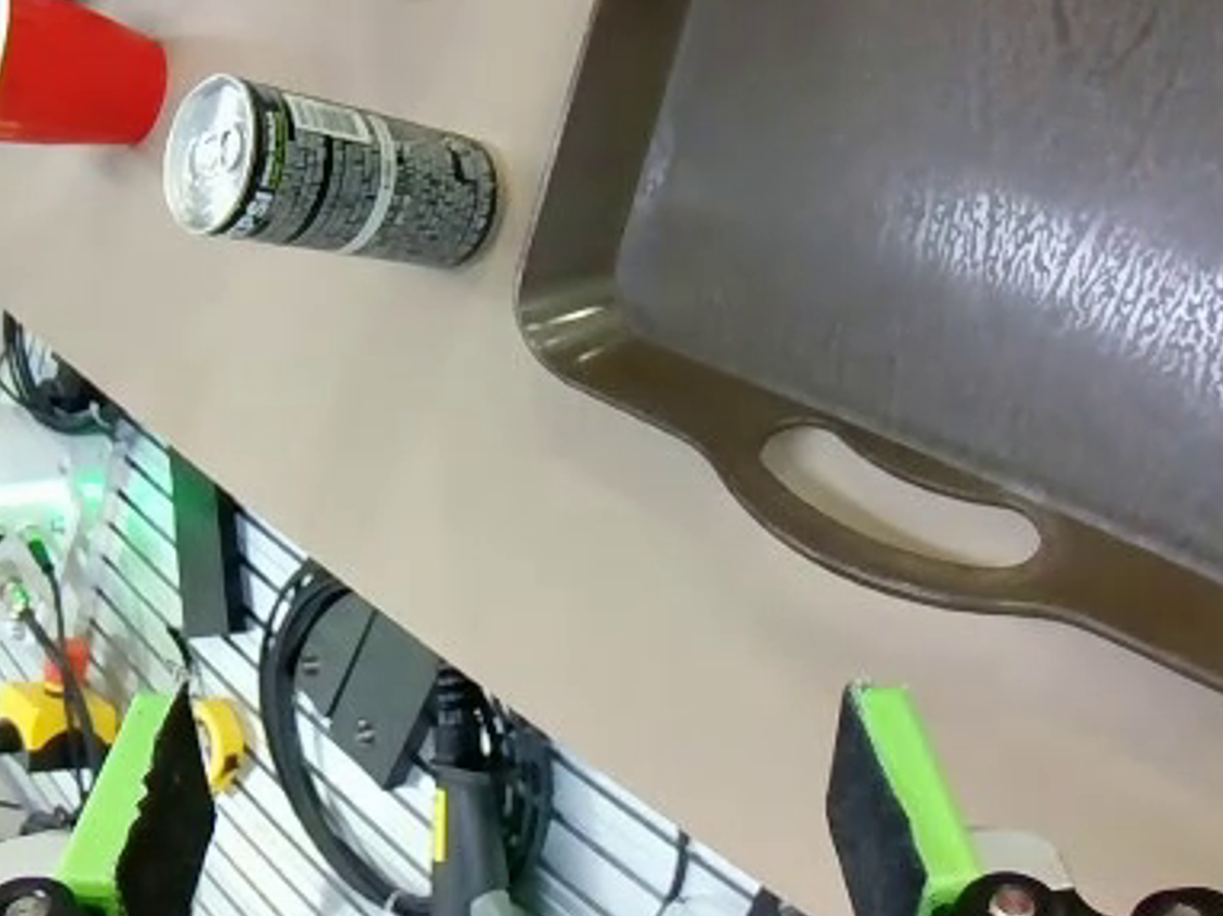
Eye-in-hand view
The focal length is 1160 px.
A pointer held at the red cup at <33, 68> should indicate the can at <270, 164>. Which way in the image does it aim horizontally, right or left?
right

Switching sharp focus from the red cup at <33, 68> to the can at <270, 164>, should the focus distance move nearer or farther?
nearer

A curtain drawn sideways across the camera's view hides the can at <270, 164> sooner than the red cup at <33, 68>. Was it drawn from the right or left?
right

